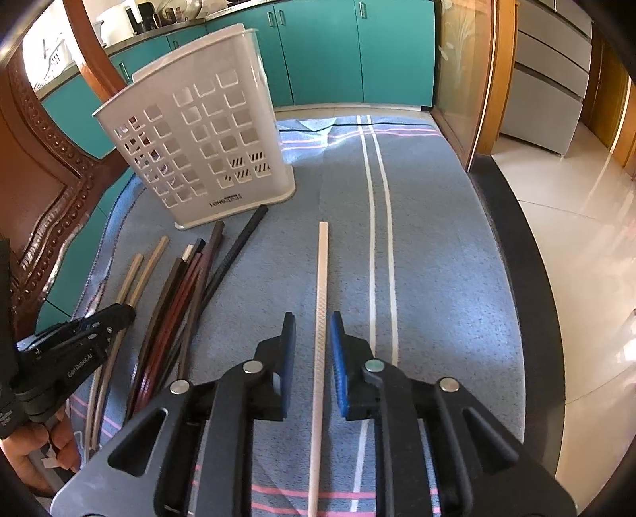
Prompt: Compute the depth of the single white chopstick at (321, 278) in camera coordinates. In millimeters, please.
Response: 171 mm

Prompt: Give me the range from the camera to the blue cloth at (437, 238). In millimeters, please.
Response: 169 mm

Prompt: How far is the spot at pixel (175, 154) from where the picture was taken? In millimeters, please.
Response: 168 mm

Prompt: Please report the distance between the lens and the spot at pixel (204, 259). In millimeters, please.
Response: 199 mm

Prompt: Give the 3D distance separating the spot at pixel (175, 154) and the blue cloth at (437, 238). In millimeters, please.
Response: 221 mm

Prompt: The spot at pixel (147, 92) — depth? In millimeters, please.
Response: 116 mm

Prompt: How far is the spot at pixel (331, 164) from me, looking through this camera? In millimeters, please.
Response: 241 mm

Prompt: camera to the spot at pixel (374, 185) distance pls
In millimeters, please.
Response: 211 mm

